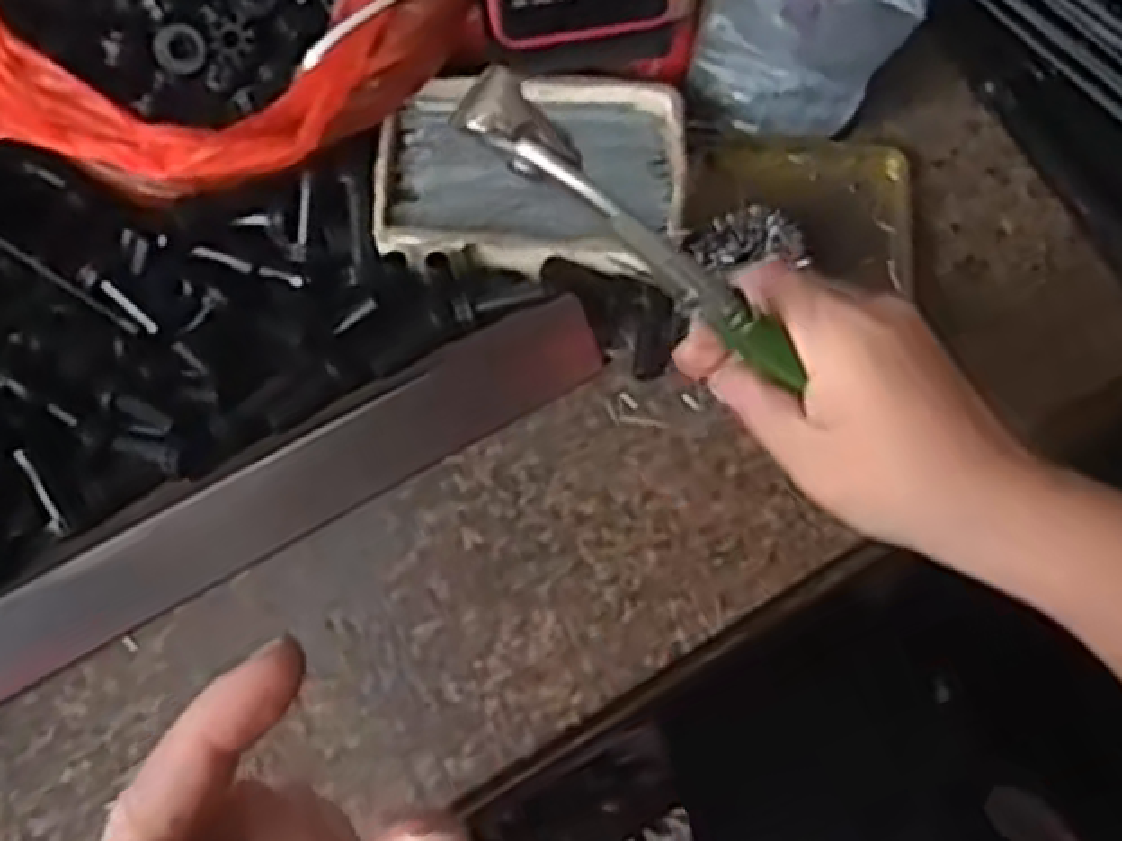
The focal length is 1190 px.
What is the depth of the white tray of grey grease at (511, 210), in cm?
50.5
